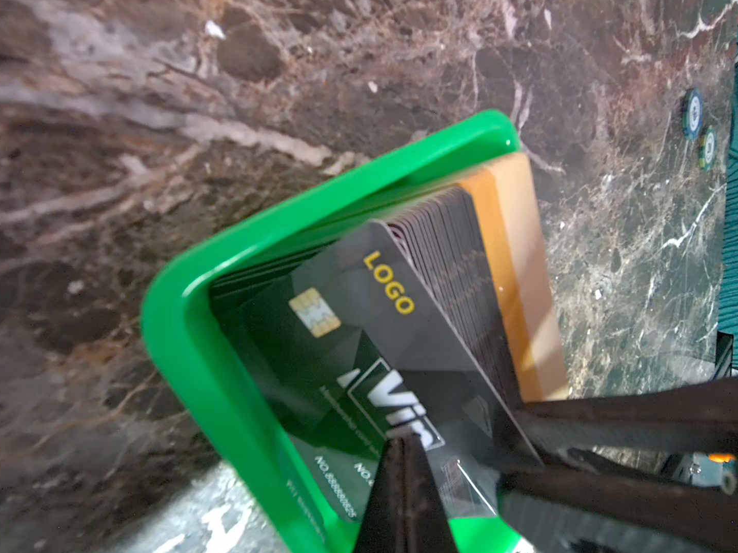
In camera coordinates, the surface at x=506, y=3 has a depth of 13.7 cm.
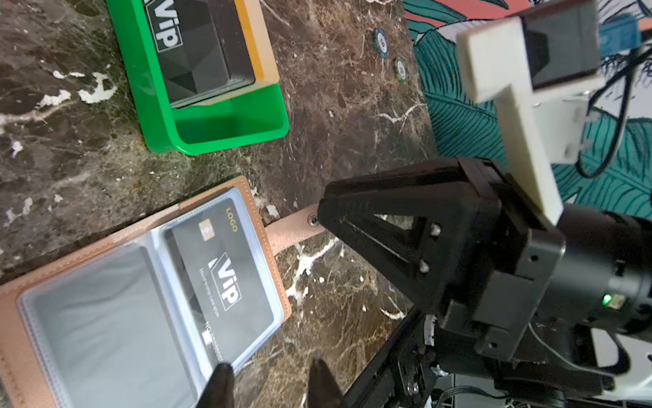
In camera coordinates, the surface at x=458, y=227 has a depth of 17.8 cm.
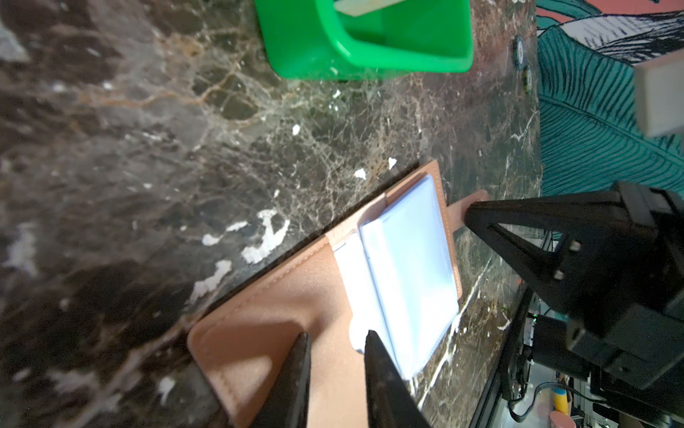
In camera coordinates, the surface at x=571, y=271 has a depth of 14.3 cm.
